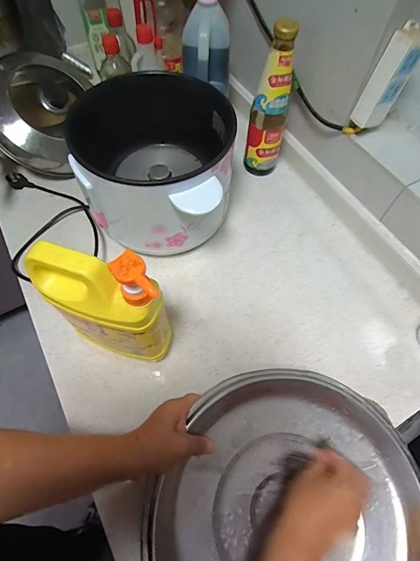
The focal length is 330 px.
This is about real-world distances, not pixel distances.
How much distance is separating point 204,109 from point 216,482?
1.968ft

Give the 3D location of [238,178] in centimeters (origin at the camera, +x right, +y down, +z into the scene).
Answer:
(6.2, -21.9, 70.2)

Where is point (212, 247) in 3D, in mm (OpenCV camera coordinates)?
(5, -62, 610)

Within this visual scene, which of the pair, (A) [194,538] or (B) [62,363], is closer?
(A) [194,538]

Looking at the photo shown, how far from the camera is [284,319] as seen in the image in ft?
1.789

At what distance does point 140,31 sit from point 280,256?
0.466 meters

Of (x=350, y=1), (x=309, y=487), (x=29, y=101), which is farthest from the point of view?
(x=29, y=101)

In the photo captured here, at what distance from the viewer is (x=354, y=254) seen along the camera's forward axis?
24.18 inches

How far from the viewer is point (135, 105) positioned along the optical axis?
1.721 ft

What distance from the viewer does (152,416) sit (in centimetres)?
38.5

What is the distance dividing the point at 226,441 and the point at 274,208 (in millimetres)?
444

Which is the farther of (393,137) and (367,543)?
(393,137)

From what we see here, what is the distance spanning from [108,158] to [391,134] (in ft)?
1.623

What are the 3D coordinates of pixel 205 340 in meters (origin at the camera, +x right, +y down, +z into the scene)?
(-0.007, 0.096, 0.525)

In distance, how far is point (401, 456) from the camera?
1.354ft

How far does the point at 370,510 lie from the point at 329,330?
24.3cm

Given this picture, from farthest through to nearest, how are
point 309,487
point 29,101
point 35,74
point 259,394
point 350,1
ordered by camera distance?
1. point 35,74
2. point 29,101
3. point 350,1
4. point 259,394
5. point 309,487

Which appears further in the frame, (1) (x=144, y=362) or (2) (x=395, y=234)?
(2) (x=395, y=234)

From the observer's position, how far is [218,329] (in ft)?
1.747

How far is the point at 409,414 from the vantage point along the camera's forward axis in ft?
1.579

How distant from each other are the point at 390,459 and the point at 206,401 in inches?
9.72

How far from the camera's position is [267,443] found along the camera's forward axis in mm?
423

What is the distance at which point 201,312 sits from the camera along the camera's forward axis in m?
0.548
